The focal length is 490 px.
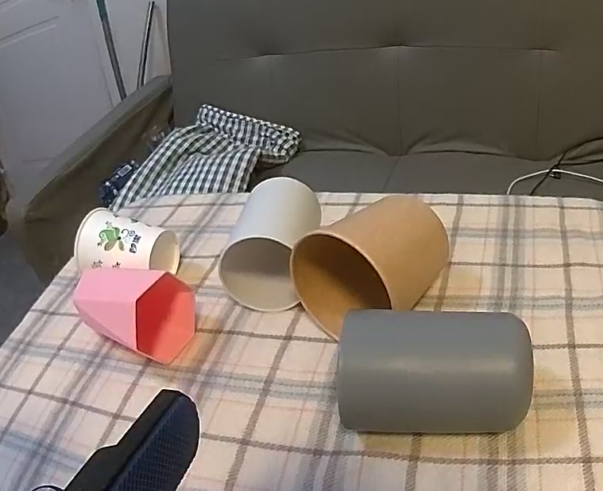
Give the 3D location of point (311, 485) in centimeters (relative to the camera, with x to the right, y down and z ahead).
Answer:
(0.1, 13.4, 25.4)

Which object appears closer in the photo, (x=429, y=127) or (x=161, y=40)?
(x=429, y=127)

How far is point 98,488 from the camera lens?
0.242 ft

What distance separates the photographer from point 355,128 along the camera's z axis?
104.3 cm

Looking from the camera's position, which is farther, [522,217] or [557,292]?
[522,217]

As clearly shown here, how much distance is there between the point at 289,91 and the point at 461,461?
949 millimetres

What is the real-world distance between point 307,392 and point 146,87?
109.6 centimetres

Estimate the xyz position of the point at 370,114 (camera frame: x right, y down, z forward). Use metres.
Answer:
(0.142, -0.281, 1.017)

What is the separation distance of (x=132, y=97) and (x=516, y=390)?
118.7 centimetres

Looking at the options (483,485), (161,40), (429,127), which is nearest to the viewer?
(483,485)

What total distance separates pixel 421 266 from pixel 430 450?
0.122 metres

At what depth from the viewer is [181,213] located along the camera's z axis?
21.25 inches

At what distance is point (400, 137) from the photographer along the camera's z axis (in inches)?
39.88

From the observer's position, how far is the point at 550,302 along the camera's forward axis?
332mm

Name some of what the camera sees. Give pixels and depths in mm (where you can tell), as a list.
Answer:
- brown cup (371,263)
- grey cup (434,371): 233 mm

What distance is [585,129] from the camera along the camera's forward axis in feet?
2.801

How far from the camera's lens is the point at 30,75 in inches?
59.12

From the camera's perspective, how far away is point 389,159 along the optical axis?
99.4cm
